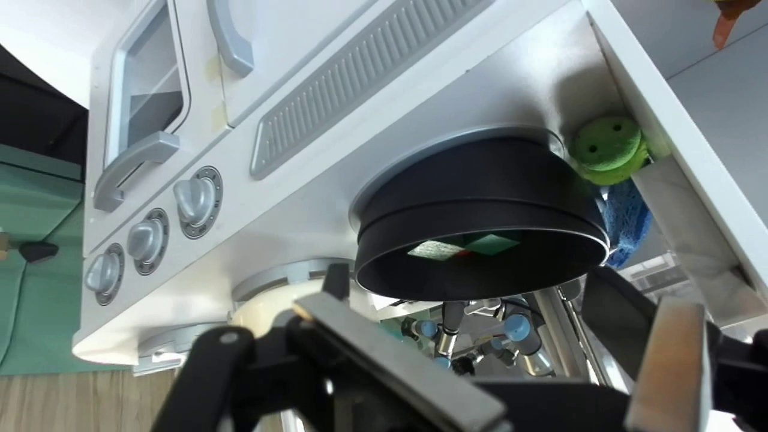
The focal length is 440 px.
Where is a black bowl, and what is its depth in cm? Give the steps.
Pixel: (474, 185)
Edge pixels: (358, 233), (597, 204)
Apparent size = √((597 − 358)² + (233 − 204)²) = 241 px
Physical size ≈ 14.4 cm
Distance = focal length × physical size ÷ apparent size = 440 × 14.4 ÷ 241 = 26.3 cm
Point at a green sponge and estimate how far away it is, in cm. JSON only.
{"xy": [608, 147], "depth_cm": 25.8}
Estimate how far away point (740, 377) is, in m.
0.11
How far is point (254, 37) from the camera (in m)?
0.34
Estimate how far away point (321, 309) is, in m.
0.11
